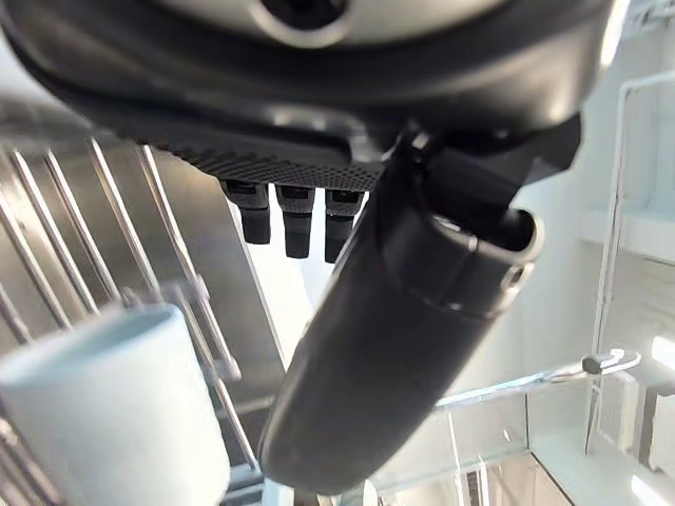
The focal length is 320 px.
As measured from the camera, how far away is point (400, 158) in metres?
0.058

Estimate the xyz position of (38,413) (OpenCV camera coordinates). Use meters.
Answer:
(-0.129, 0.062, 0.131)

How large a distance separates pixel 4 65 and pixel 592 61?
0.547 feet

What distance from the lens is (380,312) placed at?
62 millimetres

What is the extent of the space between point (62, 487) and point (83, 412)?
0.039m

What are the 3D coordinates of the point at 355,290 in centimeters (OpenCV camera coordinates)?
(0.1, 0.5, 6.4)

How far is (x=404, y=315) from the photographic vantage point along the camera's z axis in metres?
0.061

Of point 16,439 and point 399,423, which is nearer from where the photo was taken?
point 399,423

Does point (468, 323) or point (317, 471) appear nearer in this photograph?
point (468, 323)

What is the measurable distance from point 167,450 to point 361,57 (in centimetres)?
18.4

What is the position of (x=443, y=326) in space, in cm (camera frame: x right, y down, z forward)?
(1.7, 1.2, 6.1)

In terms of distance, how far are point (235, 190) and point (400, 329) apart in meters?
0.085

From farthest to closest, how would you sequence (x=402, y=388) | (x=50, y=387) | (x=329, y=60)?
(x=50, y=387)
(x=402, y=388)
(x=329, y=60)

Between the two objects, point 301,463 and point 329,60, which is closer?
point 329,60

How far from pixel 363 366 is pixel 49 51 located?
0.233 ft

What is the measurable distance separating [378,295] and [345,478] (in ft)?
0.184

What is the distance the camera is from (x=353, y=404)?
0.233 feet

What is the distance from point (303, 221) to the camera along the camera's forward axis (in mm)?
161

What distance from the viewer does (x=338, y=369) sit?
0.068 meters

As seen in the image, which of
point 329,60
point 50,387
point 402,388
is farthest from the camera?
point 50,387

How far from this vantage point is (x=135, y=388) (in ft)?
0.477

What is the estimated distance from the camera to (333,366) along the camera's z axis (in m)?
0.068

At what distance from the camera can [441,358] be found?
64mm
